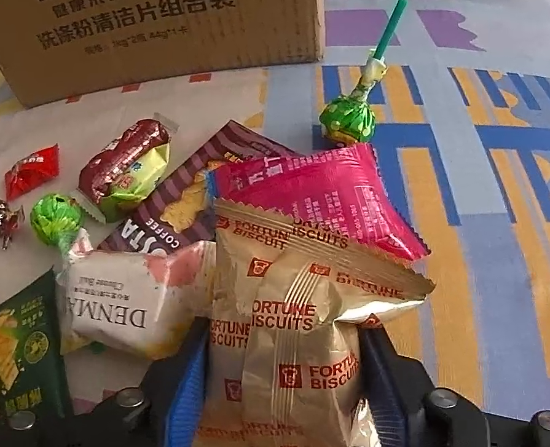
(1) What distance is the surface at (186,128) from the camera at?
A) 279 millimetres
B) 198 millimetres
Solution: B)
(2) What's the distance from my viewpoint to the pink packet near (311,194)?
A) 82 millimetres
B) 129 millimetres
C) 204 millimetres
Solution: B)
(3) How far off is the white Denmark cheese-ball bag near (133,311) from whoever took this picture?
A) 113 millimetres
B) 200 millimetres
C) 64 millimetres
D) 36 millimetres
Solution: A)
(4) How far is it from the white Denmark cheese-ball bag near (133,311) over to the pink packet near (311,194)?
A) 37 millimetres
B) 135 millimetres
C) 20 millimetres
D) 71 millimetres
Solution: D)
